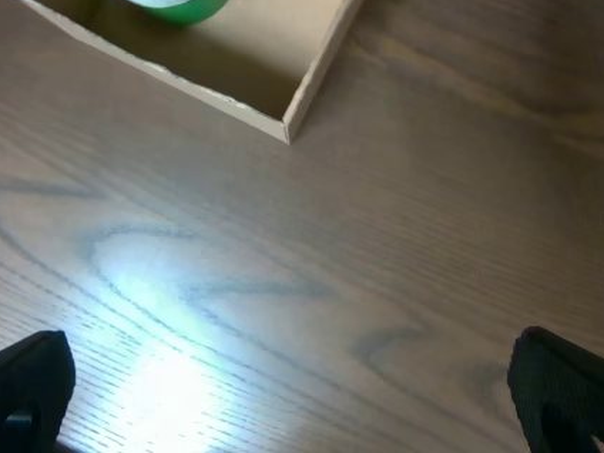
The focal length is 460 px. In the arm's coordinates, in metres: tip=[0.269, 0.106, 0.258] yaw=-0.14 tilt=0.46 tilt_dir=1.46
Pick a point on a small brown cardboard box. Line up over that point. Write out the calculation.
Small brown cardboard box: at (245, 60)
Spot straight below the gripper: (293, 249)
Offset right in the image: about -0.039 m
Offset up in the image: about 0.149 m
Image right, in the arm's axes = (cos(yaw), sin(yaw)) = (cos(-0.14), sin(-0.14)) = (0.990, -0.140)
Image up, in the arm's axes = (-sin(yaw), cos(yaw)) = (0.140, 0.990)
Move = offset right * image right + offset up * image up = -0.039 * (0.990, -0.140) + 0.149 * (0.140, 0.990) = (-0.018, 0.153) m
Goal = tip + move = (0.269, 0.106) + (-0.018, 0.153) = (0.251, 0.259) m
Distance to move = sqrt((-0.018)^2 + 0.153^2) = 0.154 m
Lined up to begin with (within 0.02 m)? 0.154 >= 0.02, so no
